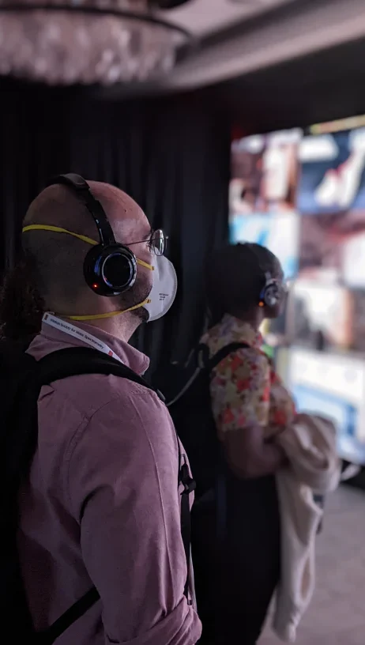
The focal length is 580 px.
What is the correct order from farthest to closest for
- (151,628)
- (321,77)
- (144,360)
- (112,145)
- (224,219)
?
(321,77), (112,145), (224,219), (144,360), (151,628)

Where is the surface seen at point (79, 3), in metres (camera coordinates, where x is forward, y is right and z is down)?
(1.86, -0.33, -1.03)

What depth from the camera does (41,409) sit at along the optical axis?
68cm

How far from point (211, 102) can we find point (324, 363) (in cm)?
149

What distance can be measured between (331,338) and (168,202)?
221 cm

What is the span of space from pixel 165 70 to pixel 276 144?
0.75 metres

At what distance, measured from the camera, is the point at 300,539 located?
4.65 feet

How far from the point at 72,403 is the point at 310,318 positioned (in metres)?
2.68

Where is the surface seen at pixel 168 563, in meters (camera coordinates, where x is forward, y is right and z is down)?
(0.67, -0.02, 0.28)

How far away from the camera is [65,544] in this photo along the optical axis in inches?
27.5

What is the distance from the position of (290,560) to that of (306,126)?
2.44m

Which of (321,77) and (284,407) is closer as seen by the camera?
(284,407)

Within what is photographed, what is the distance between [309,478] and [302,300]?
6.37ft

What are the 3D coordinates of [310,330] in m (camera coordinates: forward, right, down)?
(3.20, 0.71, 0.05)

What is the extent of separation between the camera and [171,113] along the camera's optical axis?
2186mm

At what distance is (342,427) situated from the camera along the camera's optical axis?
3.09m

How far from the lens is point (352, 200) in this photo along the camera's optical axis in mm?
3002

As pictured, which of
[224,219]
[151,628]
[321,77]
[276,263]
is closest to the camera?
[151,628]

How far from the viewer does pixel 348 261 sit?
3.03 meters

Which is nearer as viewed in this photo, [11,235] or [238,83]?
[11,235]

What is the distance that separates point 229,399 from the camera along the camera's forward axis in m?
1.13

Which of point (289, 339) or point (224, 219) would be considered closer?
point (224, 219)

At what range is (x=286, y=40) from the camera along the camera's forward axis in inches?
117
